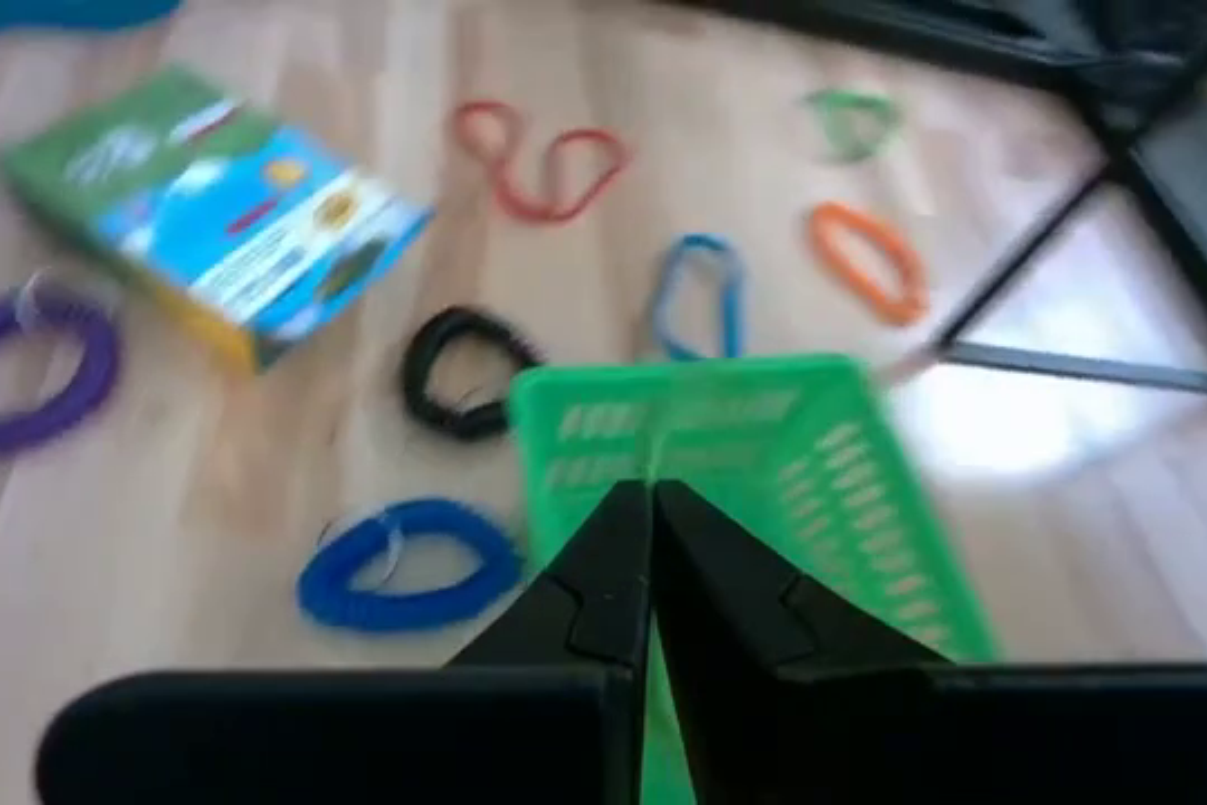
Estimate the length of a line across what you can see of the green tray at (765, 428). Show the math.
Actual span ≈ 11.7 cm
Opposite edges: (515, 425), (932, 516)
Span in pixels = sqrt((932 - 515)^2 + (516 - 425)^2) = 427 px
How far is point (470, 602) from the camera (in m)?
0.20
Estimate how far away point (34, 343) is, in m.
0.22
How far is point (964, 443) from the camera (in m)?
0.30
